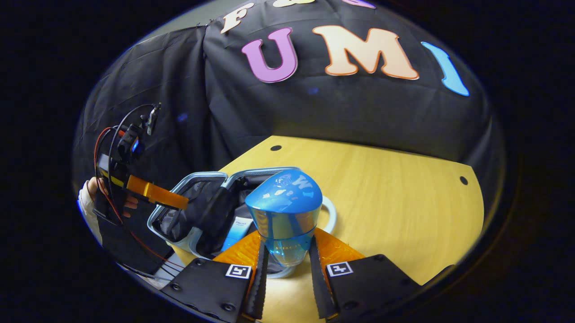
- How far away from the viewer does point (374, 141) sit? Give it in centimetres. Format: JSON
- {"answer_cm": 52}
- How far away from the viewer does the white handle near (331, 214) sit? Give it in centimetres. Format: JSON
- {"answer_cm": 27}
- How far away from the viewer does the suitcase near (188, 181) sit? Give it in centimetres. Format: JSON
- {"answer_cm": 43}
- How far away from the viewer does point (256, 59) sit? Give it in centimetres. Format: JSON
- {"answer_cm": 50}
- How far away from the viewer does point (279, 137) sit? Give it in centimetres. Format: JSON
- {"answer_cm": 78}
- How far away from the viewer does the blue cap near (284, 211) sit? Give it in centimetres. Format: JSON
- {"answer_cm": 7}
